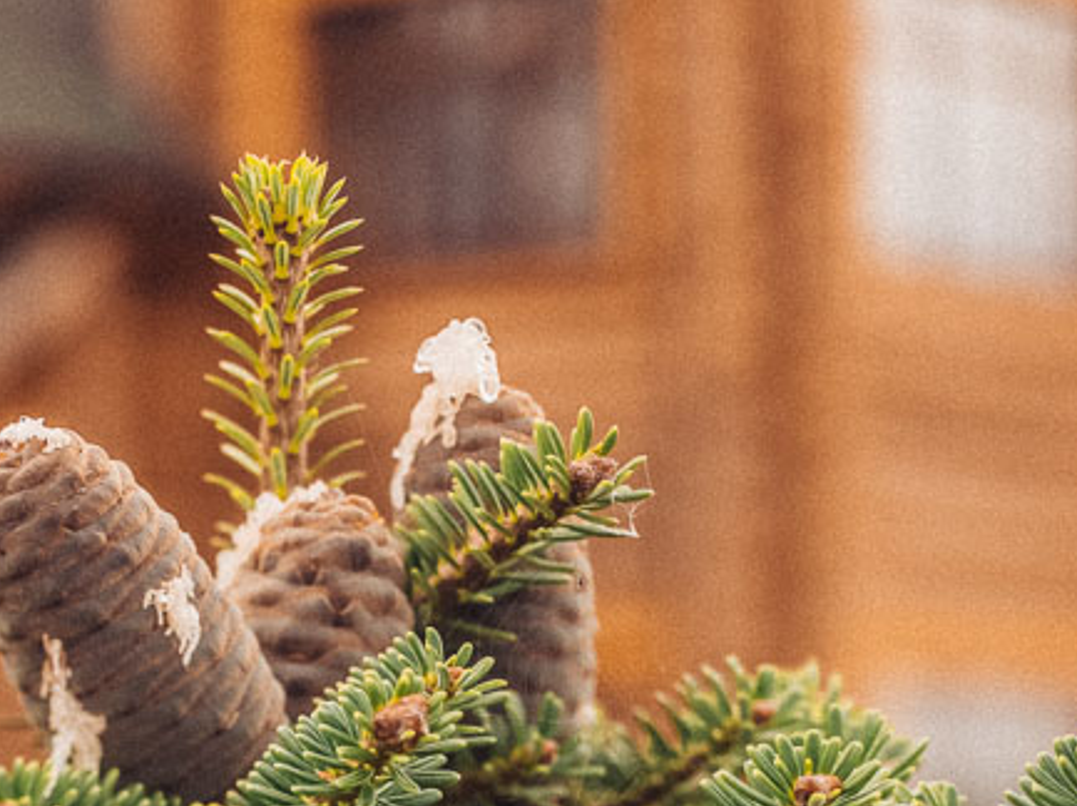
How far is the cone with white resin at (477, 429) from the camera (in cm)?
132.7
